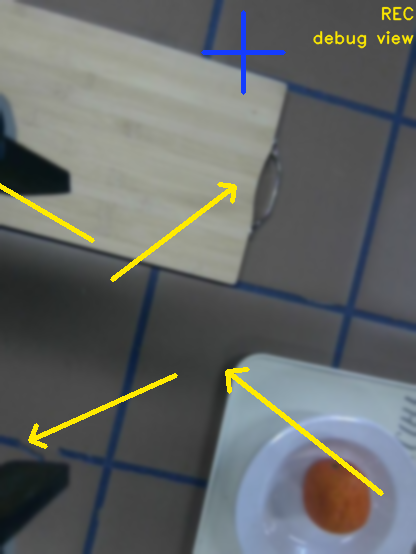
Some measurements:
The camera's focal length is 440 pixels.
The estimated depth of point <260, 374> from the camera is 52 centimetres.
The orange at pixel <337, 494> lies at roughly 48 centimetres from the camera.
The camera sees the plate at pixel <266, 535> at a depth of 53 centimetres.
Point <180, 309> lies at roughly 52 centimetres from the camera.
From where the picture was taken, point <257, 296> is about 52 centimetres away.
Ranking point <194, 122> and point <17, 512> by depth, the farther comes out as point <194, 122>.
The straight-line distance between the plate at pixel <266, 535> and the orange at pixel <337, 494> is 12 centimetres.
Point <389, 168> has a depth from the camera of 53 centimetres.
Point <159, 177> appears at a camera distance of 50 centimetres.
